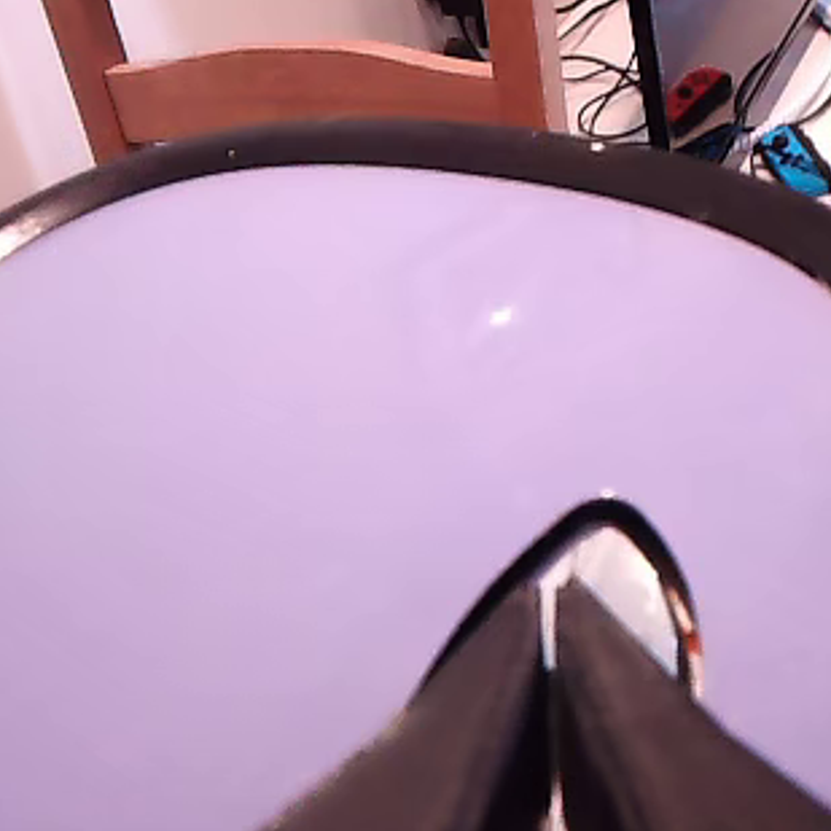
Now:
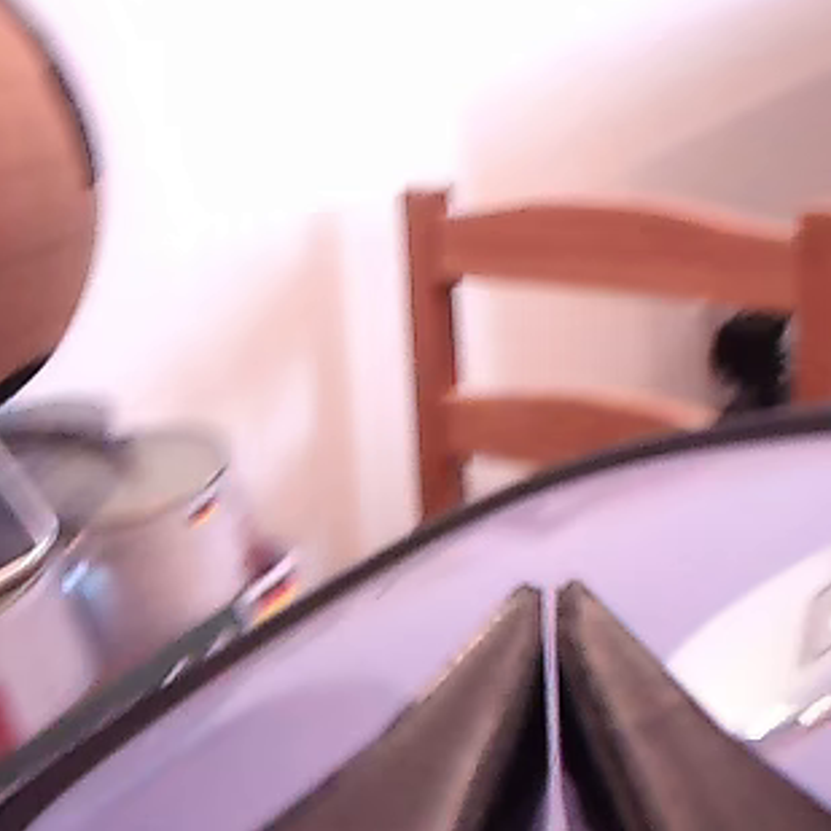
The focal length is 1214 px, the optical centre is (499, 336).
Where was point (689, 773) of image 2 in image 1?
on the gripper
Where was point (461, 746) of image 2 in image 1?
on the gripper
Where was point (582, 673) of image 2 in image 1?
on the gripper
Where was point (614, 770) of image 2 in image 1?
on the gripper
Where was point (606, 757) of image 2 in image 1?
on the gripper
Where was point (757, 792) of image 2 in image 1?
on the gripper
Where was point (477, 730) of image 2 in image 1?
on the gripper
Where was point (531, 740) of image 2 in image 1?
on the gripper
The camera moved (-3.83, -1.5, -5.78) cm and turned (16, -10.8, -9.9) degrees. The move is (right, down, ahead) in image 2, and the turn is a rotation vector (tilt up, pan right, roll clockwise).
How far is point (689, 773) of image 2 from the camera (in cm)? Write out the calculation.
Same point in image 1: it moves with the camera, so can't triangulate
Depth by eye ≈ 8.9 cm
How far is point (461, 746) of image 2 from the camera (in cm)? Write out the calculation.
Same point in image 1: it moves with the camera, so can't triangulate
Depth by eye ≈ 9.5 cm
